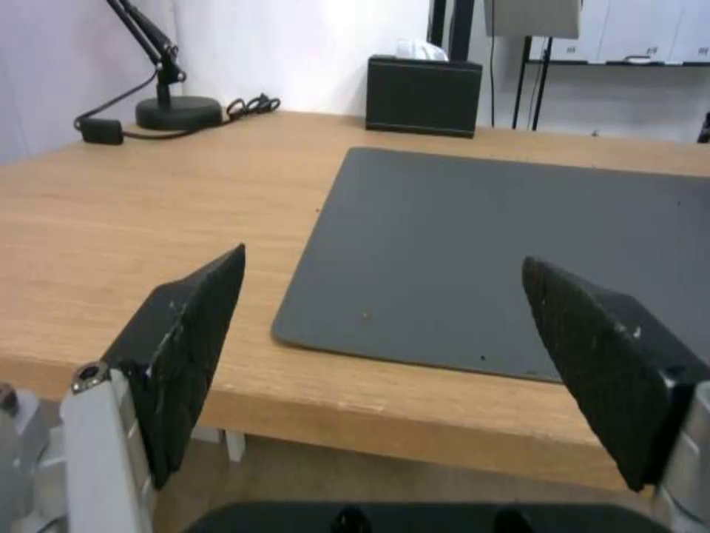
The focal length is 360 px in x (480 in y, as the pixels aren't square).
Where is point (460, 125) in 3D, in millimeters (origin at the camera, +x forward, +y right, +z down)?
(647, 194, -190)

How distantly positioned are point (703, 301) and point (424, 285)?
0.202 meters

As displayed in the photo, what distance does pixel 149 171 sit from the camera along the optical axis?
1.439ft

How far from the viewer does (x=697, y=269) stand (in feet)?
0.955

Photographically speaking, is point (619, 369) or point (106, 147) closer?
point (619, 369)

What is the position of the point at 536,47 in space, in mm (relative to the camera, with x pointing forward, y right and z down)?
(2454, 1264, -1126)

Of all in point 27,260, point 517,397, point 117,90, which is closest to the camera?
point 517,397

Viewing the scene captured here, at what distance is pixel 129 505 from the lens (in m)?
0.057

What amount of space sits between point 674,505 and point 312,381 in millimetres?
150

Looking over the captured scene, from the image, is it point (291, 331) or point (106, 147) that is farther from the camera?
point (106, 147)

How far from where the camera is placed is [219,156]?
0.500 meters

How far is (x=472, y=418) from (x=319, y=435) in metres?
0.080

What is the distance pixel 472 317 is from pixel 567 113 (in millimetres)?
3148

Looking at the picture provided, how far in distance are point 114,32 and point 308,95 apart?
41.5 centimetres

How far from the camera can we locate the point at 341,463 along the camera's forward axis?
1097 millimetres

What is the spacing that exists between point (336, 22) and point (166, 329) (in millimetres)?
759

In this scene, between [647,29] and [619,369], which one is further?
[647,29]

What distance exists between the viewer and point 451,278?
0.267 metres

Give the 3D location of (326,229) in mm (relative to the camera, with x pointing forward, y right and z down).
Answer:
(324, -24, -25)

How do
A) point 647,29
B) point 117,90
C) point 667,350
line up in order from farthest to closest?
point 647,29
point 117,90
point 667,350

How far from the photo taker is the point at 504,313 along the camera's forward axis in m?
0.238

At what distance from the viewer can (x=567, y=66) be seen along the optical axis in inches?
105.07

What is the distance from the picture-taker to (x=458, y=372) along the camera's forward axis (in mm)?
199
